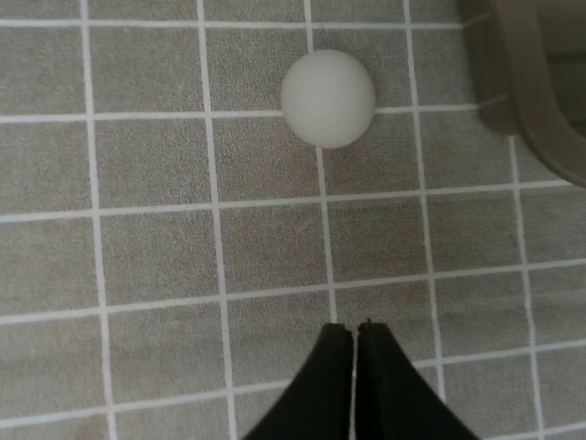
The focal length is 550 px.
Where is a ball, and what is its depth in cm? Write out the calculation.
Pixel: (326, 84)
Edges: (328, 50), (328, 148)
Size in the image = 148 - 50 = 98 px
True size ≈ 3.9 cm
Distance from the camera = focal length * true size / size in the image = 550 * 3.9 / 98 = 21.9 cm
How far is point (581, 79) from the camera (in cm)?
27.7
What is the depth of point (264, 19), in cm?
24.9
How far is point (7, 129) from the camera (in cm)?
22.4
